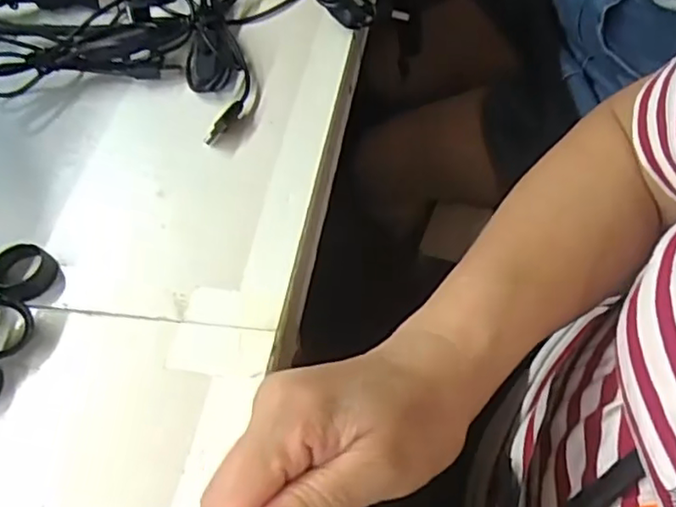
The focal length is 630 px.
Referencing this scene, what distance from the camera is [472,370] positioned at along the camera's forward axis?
0.826 feet

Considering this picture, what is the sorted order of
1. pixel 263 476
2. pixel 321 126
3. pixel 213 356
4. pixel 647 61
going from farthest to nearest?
1. pixel 647 61
2. pixel 321 126
3. pixel 213 356
4. pixel 263 476

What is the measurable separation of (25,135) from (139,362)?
0.182 metres

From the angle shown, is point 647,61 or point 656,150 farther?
point 647,61

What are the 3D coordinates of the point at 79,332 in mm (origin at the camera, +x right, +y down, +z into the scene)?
(-122, 38, 314)

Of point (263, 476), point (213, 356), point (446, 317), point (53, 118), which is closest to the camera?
point (263, 476)

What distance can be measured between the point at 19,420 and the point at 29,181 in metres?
0.145

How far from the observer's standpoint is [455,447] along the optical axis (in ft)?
0.775

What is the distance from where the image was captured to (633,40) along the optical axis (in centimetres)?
56.7

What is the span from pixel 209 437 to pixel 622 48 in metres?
0.525

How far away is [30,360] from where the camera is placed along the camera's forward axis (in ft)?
1.017

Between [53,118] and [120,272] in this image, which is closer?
[120,272]

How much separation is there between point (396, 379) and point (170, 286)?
5.41 inches

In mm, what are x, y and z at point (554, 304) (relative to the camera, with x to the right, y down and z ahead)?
(103, 24, 291)

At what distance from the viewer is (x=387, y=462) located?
8.40 inches

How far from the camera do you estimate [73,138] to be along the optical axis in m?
0.392

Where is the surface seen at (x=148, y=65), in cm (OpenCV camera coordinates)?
(-11.6, -11.6, 40.3)

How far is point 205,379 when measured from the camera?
293mm

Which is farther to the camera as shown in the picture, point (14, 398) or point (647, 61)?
point (647, 61)

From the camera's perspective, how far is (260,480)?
20.9 centimetres

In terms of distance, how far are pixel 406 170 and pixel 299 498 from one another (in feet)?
1.817

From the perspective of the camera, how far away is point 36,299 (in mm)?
326

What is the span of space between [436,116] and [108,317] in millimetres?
493
